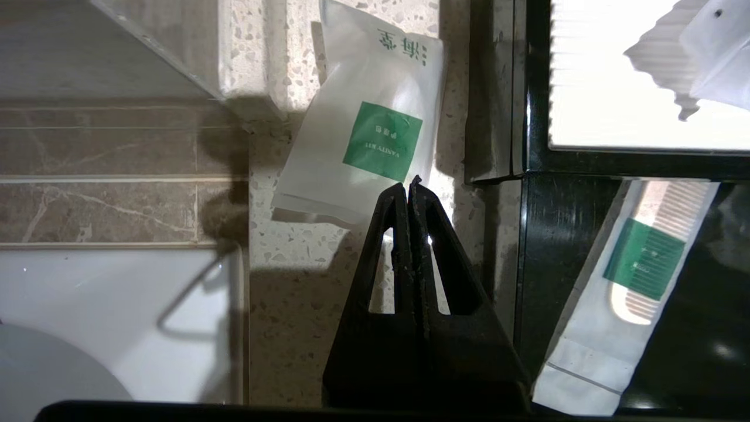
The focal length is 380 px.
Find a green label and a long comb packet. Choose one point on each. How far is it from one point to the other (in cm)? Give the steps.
Green label: pixel (381, 140), depth: about 16.5 cm
Long comb packet: pixel (621, 293), depth: about 16.8 cm
Gap in the image plane: about 12.6 cm
Depth gap = 16.8 - 16.5 = 0.3 cm
Total distance = sqrt(gap in the image plane^2 + depth gap^2) = sqrt(12.6^2 + 0.3^2) = 12.6 cm
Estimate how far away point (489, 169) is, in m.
0.149
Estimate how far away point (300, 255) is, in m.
0.178
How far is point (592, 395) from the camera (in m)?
0.172
